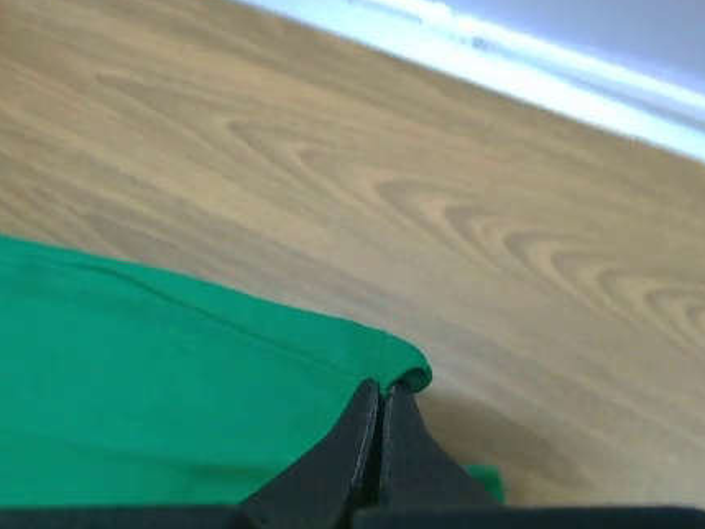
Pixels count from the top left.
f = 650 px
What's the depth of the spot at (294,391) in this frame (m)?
0.255m
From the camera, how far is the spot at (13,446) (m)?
0.293m
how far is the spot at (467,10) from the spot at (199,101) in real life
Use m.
0.145m
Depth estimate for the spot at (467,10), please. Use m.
0.315m
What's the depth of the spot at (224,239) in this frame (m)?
0.315m
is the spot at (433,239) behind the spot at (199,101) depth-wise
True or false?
false
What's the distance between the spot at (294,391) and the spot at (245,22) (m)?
0.212m
